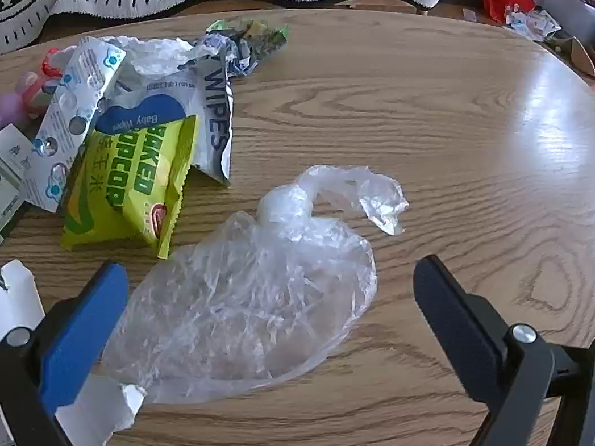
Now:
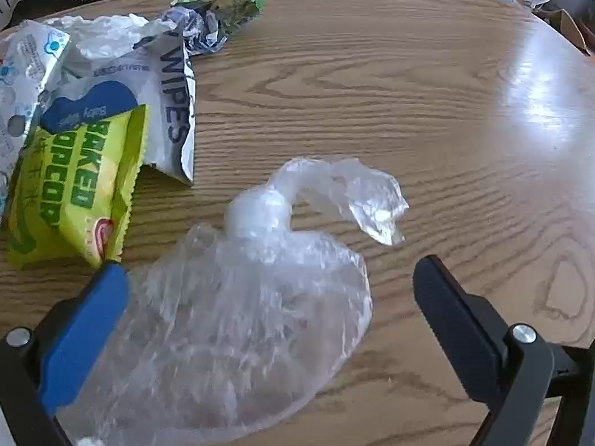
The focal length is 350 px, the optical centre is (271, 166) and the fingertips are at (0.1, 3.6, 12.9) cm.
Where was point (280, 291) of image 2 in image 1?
[302, 265]
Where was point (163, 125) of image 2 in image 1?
[207, 134]
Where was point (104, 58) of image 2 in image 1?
[155, 75]
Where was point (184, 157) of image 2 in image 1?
[224, 161]
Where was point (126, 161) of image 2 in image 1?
[178, 160]
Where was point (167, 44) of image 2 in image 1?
[210, 67]
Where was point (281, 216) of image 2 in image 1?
[304, 207]
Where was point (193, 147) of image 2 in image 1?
[230, 154]
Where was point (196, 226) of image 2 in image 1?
[235, 213]
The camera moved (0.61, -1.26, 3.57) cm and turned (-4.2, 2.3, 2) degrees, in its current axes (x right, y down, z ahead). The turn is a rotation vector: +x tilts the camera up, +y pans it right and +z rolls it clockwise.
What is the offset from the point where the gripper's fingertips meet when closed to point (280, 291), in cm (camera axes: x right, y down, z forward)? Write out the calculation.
Match in image 1: (302, 265)
Lens distortion: small
Without the rotation = (302, 265) rotated by (4.2, -2.3, -2) degrees = (290, 237)
Parallax in y = 237 - 291 = -54 px
Pixels from centre = 237 - 166 = 71 px
Depth = (focal length × move down - pixels from centre × move ahead) / parallax = (350 × (-1.26) - 71 × 3.57) / (-54) = (-441 - 253.47) / (-54) = -694.47 / (-54) = 12.9 cm
Right of the camera ≈ 0.3 cm
Down from the camera ≈ 4.8 cm
Offset = (right, down, depth) - fingertips = (0.3, 4.8, 12.9) - (0.1, 3.6, 12.9) = (0.2, 1.2, 0.0) cm
Would closing now pinch that exact spot? maybe
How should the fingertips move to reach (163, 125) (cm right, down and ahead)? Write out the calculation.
Match in image 1: (207, 134)
Lens distortion: too large to triangulate
Depth by eye ≈ 17.1 cm
Right of the camera ≈ -5.5 cm
Down from the camera ≈ -2.1 cm
Offset = (right, down, depth) - fingertips = (-5.5, -2.1, 17.1) - (0.1, 3.6, 12.9) = (-5.6, -5.7, 4.2) cm
Would closing now pinch that exact spot? no
